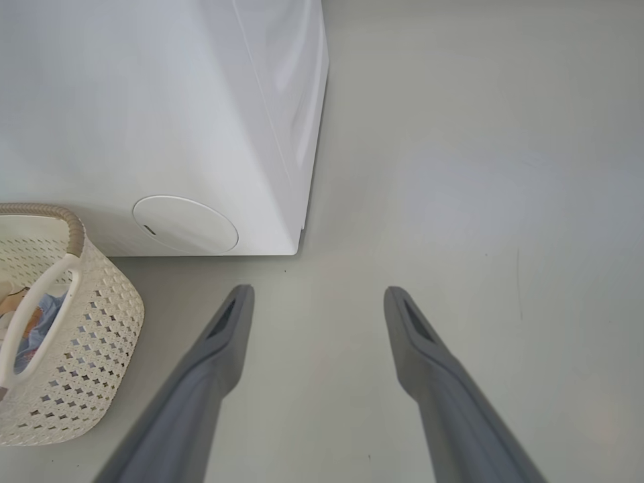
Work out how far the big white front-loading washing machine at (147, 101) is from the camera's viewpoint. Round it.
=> 0.21 m
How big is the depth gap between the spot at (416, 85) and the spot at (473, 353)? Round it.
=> 0.22 m
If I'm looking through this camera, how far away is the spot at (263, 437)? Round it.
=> 0.29 m
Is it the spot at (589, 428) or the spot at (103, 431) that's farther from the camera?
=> The spot at (103, 431)
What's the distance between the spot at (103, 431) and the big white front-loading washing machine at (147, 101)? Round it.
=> 0.32 m
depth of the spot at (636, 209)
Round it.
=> 0.36 m
